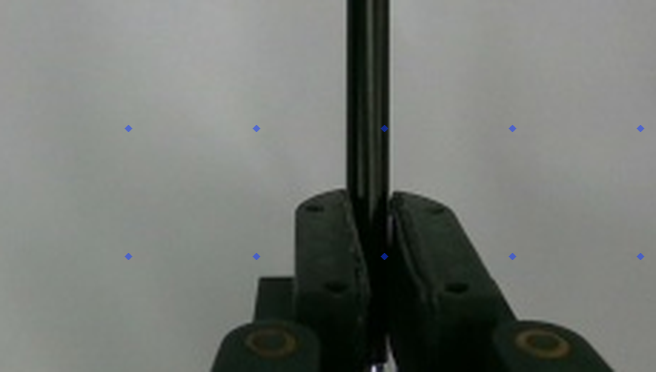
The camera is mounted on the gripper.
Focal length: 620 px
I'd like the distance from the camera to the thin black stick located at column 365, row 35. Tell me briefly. Somewhere near 3.5 inches.
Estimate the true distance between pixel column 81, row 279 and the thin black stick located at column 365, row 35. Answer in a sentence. They're about 3.9 inches apart.
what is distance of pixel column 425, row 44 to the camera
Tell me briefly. About 6.2 inches from the camera.
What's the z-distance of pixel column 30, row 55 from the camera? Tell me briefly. Depth: 6.1 inches.
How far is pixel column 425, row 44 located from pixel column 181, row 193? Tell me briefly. Roughly 2.8 inches.
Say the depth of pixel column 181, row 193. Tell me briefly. About 6.0 inches from the camera.
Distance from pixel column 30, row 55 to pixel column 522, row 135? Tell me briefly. 4.9 inches
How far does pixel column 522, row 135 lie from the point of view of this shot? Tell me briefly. About 6.1 inches from the camera.
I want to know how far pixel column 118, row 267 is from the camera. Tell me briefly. 5.9 inches.
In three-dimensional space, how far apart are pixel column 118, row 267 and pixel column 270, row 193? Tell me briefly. Somewhere around 1.6 inches.
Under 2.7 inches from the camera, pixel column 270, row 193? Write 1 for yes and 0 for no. 0
